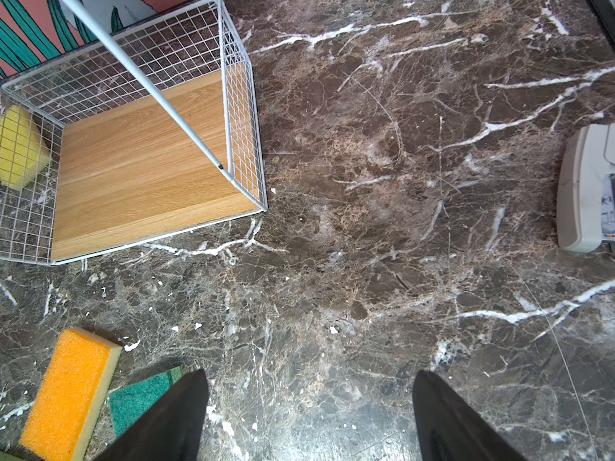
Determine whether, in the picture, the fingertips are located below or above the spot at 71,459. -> above
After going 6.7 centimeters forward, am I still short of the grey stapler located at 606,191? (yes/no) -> yes
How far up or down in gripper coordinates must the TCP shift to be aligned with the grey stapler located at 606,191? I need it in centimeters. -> 2.6 centimeters up
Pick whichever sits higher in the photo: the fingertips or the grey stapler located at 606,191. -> the grey stapler located at 606,191
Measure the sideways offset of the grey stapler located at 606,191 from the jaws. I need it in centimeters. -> 24.1 centimeters right
